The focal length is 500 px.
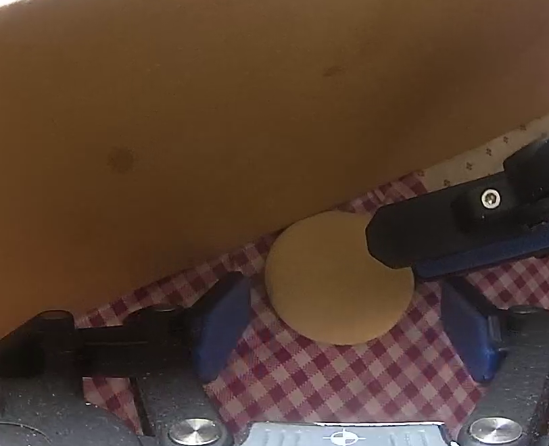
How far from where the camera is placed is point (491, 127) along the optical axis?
0.656 feet

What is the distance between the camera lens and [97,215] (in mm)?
121

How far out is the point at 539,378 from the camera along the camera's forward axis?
0.242 feet

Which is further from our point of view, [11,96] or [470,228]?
[470,228]

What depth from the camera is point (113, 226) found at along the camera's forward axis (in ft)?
0.42

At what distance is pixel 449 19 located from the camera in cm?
12.3

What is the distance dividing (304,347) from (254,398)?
2.4 cm

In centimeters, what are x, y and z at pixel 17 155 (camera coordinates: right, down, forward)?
(-5.2, -1.2, 9.1)

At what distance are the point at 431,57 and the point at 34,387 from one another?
127 millimetres

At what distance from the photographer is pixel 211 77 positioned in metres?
0.10

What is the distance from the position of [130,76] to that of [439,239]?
0.10 meters

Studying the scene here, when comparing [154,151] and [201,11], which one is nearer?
[201,11]

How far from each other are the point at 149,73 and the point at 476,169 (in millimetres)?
159

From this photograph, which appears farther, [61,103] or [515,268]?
[515,268]

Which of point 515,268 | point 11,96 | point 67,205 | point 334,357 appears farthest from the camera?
point 515,268

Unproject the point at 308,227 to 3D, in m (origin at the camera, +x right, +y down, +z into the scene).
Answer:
(0.012, 0.002, 0.182)

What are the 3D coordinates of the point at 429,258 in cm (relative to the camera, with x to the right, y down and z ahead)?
(4.7, 1.1, 14.9)

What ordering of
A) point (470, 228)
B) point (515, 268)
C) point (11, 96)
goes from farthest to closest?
point (515, 268) → point (470, 228) → point (11, 96)

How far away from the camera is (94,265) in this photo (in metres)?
0.14

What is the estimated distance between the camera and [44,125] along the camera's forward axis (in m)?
0.09

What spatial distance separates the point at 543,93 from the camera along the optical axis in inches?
7.82

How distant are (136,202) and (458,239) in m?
0.09
